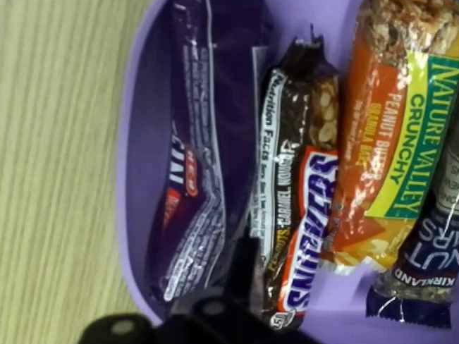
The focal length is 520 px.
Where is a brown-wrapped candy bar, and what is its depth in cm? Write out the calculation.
Location: (297, 151)
Edge pixels: (257, 179), (334, 186)
Size in the image = √((334 − 257)² + (186 − 179)²) = 77 px
True size ≈ 3.2 cm
Depth = focal length × true size / size in the image = 520 × 3.2 / 77 = 21.6 cm
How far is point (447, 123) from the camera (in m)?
0.208
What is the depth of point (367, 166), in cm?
21.0
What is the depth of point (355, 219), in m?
0.220
